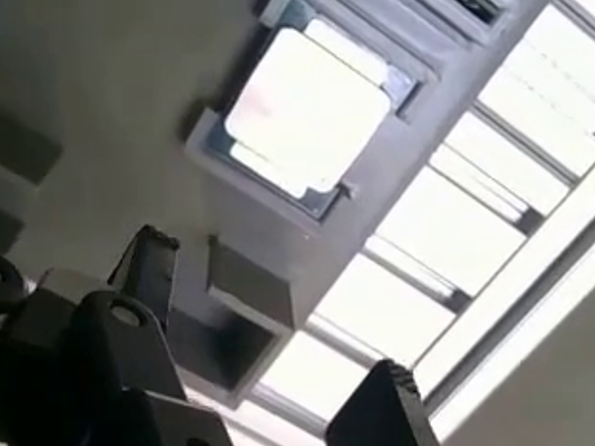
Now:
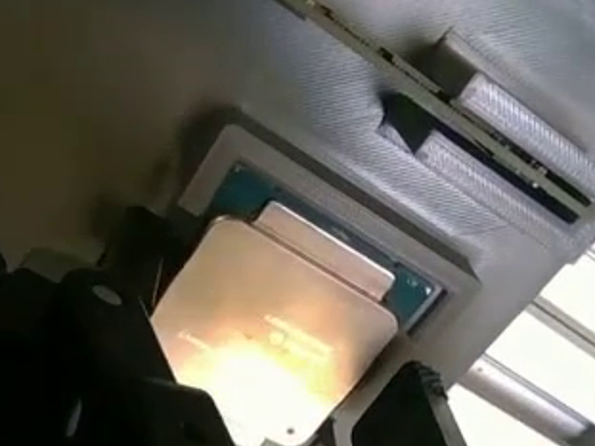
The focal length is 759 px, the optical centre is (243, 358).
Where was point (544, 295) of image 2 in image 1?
[481, 99]
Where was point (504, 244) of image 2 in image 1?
[455, 57]
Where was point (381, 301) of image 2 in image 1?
[380, 87]
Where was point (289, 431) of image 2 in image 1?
[322, 180]
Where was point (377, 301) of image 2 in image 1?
[377, 86]
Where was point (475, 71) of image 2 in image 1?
out of view
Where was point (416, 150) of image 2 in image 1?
out of view
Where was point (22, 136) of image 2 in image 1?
out of view
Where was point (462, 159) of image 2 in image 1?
out of view
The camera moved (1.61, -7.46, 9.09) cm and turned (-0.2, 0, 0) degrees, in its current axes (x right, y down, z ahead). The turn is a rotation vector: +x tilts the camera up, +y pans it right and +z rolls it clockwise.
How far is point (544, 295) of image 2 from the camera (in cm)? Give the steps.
Match in image 1: (481, 99)
Lens distortion: small
With the camera's turn undone = (481, 99) rotated by (0.2, 0, 0) degrees = (481, 96)
Disparity in y = 96 - 295 = -199 px
Pixels from centre = 96 - 358 = -262 px
Depth = (focal length * move down - pixels from centre * move ahead) / disparity = (759 * (-7.46) - (-262) * 9.09) / (-199) = (-5662.14 - (-2381.58)) / (-199) = -3280.56 / (-199) = 16.5 cm
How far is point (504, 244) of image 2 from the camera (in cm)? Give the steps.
Match in image 1: (455, 57)
Lens distortion: small
With the camera's turn undone = (455, 57) rotated by (0.2, 0, 0) degrees = (455, 54)
Disparity in y = 54 - 244 = -190 px
Pixels from centre = 54 - 358 = -304 px
Depth = (focal length * move down - pixels from centre * move ahead) / disparity = (759 * (-7.46) - (-304) * 9.09) / (-190) = (-5662.14 - (-2763.36)) / (-190) = -2898.78 / (-190) = 15.3 cm
